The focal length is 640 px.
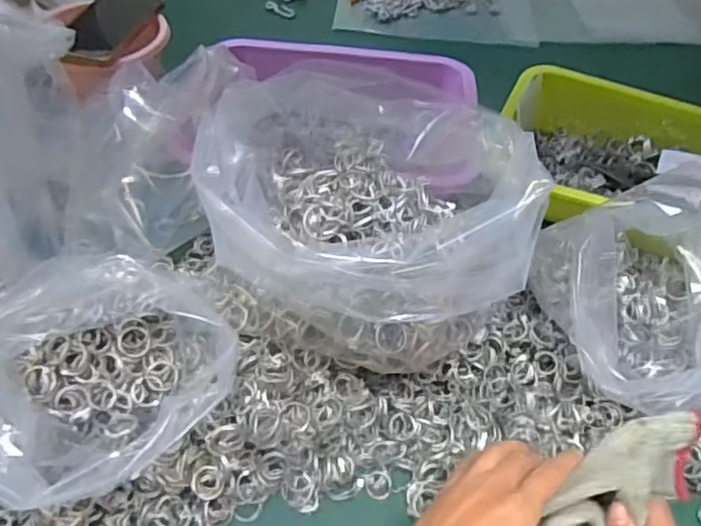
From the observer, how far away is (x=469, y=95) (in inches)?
28.04

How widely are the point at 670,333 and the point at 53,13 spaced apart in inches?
29.38

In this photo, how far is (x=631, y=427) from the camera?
16.36 inches

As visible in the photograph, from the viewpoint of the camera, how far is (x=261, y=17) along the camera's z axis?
35.59 inches

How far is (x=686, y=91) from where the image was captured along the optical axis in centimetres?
89.8

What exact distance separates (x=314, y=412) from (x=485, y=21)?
2.368 feet

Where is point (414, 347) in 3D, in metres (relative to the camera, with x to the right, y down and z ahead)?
(0.040, 0.052, 0.395)

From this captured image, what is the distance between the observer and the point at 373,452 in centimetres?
47.6

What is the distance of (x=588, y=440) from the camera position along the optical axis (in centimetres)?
45.0

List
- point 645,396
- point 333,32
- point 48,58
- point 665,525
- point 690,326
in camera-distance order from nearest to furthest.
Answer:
1. point 665,525
2. point 645,396
3. point 690,326
4. point 48,58
5. point 333,32

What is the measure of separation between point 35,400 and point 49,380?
0.014 metres

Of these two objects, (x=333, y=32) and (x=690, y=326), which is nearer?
(x=690, y=326)

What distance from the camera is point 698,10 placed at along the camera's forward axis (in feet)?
3.304

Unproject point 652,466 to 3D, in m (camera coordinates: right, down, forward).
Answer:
(0.184, 0.124, 0.390)

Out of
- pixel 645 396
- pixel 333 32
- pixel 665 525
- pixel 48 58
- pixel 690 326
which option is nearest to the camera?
pixel 665 525

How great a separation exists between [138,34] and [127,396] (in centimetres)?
46.7

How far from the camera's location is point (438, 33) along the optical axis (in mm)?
935

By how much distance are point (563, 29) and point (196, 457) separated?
0.810 metres

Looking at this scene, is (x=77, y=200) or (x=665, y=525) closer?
(x=665, y=525)

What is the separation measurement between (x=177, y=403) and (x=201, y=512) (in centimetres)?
11.7

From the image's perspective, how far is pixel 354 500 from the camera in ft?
1.505

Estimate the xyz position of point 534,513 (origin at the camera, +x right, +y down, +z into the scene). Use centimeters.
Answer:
(10.0, 13.7, 34.9)

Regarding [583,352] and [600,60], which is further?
[600,60]
